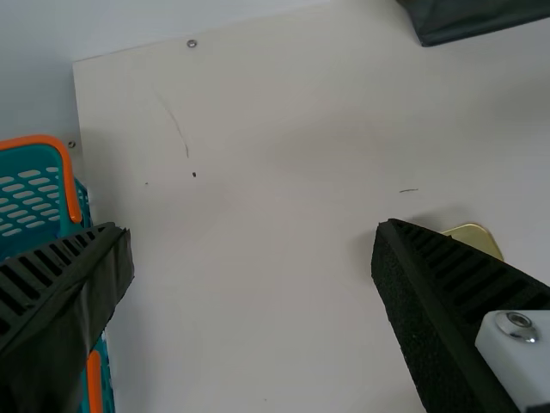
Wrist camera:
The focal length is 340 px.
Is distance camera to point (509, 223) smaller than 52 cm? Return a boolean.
True

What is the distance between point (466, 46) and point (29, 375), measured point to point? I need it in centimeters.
59 cm

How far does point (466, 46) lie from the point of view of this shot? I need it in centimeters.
48 cm

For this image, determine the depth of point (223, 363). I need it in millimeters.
335 mm

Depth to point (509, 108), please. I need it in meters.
0.44 m

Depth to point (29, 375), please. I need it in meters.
0.07 m

